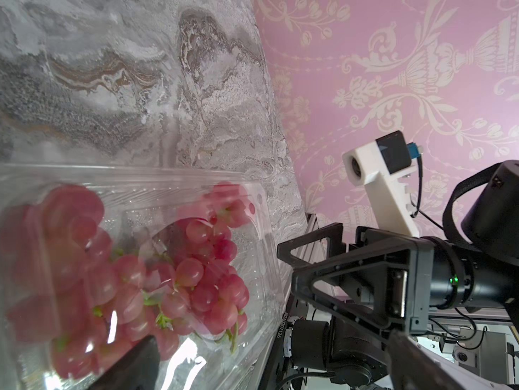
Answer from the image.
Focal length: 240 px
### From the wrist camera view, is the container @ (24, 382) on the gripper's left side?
Yep

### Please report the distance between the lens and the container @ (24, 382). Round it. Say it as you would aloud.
Twelve centimetres

